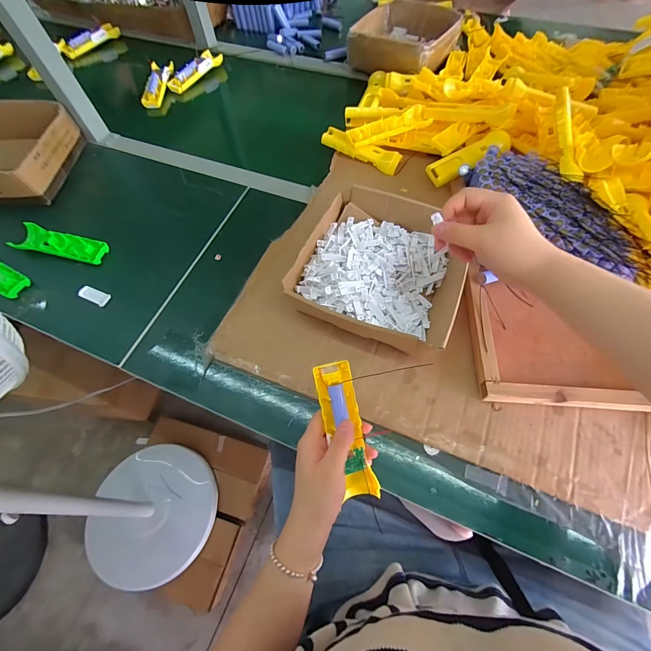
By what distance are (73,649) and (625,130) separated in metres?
1.65

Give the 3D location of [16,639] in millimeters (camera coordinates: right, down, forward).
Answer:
(-815, 828, 853)

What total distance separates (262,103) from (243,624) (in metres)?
1.14

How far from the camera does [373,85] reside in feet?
2.37

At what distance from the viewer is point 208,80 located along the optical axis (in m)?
0.84

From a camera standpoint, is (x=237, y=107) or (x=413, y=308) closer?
(x=413, y=308)

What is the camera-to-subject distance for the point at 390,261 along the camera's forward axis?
19.54 inches

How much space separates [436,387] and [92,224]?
2.323ft

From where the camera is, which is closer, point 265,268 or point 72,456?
point 265,268

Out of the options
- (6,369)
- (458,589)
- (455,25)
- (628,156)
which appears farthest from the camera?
(455,25)

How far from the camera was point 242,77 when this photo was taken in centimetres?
93.3

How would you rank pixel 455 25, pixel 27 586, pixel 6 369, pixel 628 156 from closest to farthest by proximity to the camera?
pixel 6 369
pixel 628 156
pixel 455 25
pixel 27 586

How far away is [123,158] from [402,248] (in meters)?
0.64

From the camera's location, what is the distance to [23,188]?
585mm

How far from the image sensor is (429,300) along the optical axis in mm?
482

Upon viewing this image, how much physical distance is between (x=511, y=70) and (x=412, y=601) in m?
0.98

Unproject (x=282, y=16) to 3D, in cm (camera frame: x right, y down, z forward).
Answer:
(-11.8, -84.6, 88.6)

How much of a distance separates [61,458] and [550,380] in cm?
139.0

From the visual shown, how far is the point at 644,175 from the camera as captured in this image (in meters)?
0.48

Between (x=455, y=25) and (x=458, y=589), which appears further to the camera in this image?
(x=455, y=25)

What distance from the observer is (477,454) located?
1.292 feet

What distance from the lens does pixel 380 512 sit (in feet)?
1.69

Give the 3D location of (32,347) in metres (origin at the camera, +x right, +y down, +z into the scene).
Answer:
(-0.739, 0.055, 0.815)
